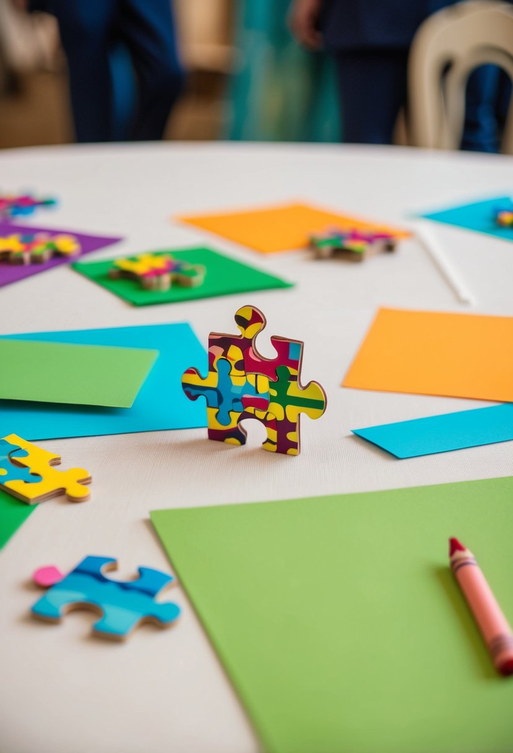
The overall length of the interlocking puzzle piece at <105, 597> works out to 0.056 meters.
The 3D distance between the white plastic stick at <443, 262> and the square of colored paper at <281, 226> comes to 0.127 meters.
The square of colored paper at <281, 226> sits 0.819 meters from the camera.
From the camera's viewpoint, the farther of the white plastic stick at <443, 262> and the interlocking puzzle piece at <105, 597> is the white plastic stick.
